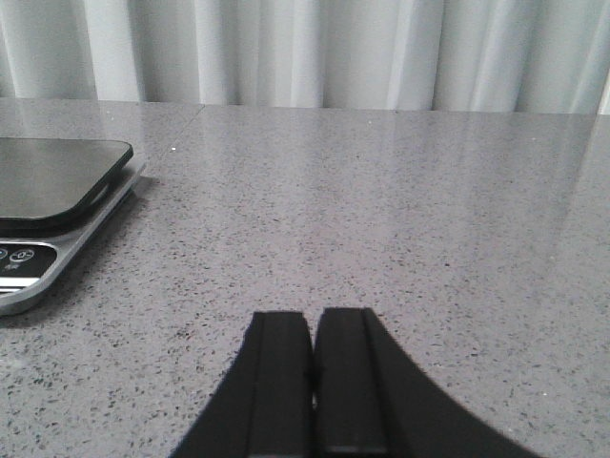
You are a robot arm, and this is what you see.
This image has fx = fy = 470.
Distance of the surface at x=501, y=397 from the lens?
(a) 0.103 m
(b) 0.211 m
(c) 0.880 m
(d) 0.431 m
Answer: b
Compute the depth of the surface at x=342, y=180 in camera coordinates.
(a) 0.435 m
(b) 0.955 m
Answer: a
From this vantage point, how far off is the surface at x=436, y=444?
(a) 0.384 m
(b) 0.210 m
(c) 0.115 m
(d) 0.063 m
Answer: d
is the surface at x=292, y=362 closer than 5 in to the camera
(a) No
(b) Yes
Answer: b
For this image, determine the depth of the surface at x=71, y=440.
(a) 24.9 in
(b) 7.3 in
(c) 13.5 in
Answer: b
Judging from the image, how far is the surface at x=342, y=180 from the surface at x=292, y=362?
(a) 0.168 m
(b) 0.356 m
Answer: b
